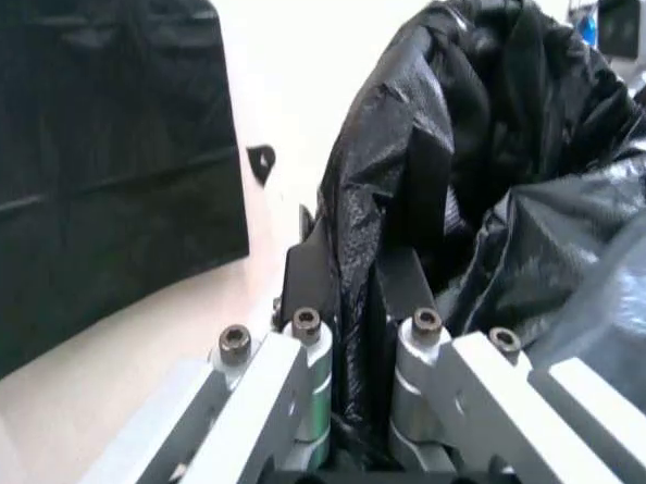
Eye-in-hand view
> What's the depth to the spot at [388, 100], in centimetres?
12 centimetres.
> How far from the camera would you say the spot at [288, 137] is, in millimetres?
547 millimetres.
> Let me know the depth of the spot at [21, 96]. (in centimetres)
30 centimetres.
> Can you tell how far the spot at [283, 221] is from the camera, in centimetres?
57 centimetres.
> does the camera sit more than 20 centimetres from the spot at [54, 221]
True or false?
True.
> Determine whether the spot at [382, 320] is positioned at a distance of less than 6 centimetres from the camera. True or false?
False.
